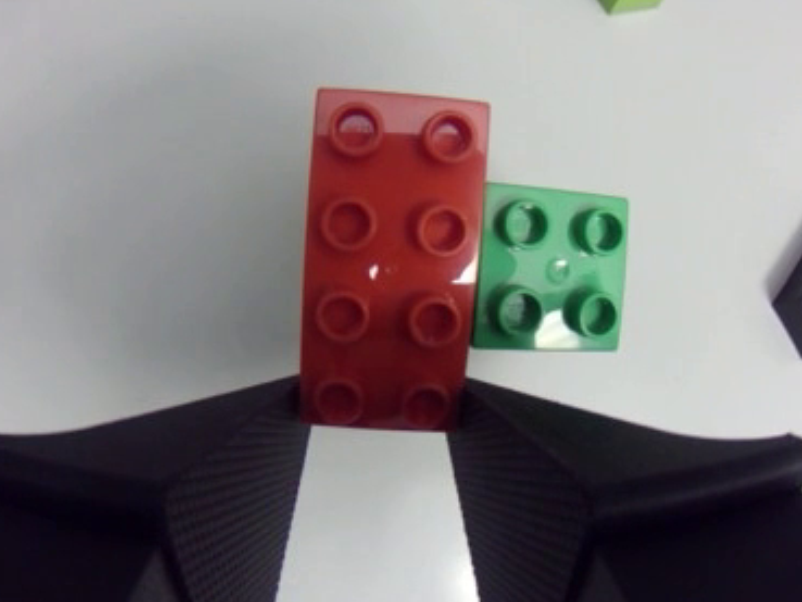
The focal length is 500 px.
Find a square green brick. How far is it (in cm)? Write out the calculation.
Position in the image: (550, 272)
Opposite edges: (545, 348), (559, 193)
Size in pixels = √((559 − 545)² + (348 − 193)²) = 156 px
True size ≈ 3.0 cm
Depth = focal length × true size / size in pixels = 500 × 3.0 / 156 = 9.6 cm
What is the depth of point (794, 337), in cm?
14.9
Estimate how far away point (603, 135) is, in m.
0.170
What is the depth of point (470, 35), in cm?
17.9
